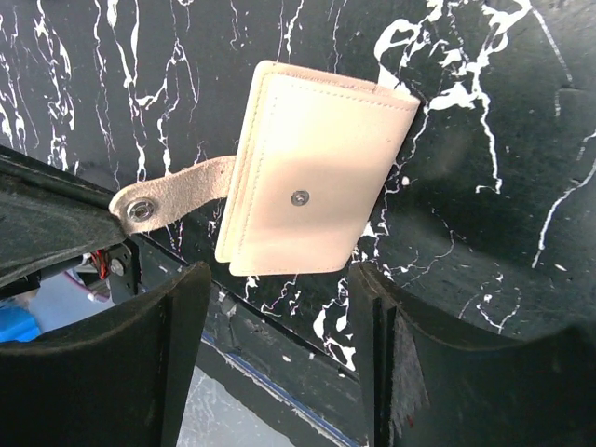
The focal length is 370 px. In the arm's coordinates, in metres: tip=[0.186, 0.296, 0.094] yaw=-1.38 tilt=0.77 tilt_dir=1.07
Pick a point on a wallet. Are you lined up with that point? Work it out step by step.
Wallet: at (323, 134)
Spot straight below the gripper: (343, 225)
Gap right in the image ≈ 0.000 m
Gap up in the image ≈ 0.050 m
Image right, in the arm's axes = (cos(yaw), sin(yaw)) = (cos(-1.38), sin(-1.38)) = (0.190, -0.982)
Image up, in the arm's axes = (-sin(yaw), cos(yaw)) = (0.982, 0.190)
Move = gap right × image right + gap up × image up = 0.000 × (0.190, -0.982) + 0.050 × (0.982, 0.190) = (0.049, 0.010) m
Goal = tip + move = (0.186, 0.296) + (0.049, 0.010) = (0.235, 0.306) m
Length of the move = √(0.049² + 0.010²) = 0.050 m
Lined up (within 0.02 m)? 0.050 ≥ 0.02, so no
